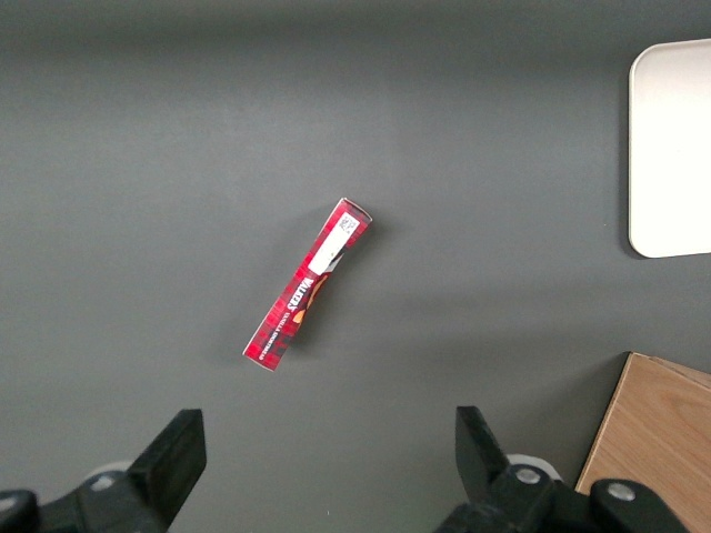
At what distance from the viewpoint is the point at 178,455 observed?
119 millimetres

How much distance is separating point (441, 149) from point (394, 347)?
0.868 feet

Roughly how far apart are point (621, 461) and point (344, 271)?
428 mm

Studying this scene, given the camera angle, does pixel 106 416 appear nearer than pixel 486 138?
No

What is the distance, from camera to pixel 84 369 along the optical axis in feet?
1.895

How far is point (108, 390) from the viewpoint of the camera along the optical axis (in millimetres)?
584

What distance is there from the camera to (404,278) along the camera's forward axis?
0.566m

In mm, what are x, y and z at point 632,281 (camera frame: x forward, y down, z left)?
(573, 12, -367)

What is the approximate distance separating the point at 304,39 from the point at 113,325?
1.447 feet

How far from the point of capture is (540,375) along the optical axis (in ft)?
1.943

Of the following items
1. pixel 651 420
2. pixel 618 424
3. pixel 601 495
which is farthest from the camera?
pixel 618 424

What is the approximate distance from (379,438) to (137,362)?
0.347m

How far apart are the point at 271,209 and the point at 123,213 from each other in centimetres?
18.9

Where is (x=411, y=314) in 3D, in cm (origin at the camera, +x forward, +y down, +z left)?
(57.5, 5.7, -7.1)

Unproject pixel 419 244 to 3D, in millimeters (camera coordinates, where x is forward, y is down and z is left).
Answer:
(559, -36, -79)

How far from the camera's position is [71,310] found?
0.564 m

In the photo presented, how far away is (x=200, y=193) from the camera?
1.787 ft

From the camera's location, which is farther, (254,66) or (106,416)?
(106,416)

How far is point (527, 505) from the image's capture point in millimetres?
87

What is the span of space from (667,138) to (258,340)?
0.568m

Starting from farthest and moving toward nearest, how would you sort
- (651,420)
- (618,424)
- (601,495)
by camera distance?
(618,424)
(651,420)
(601,495)

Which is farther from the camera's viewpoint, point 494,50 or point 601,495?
point 494,50

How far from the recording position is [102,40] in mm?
515
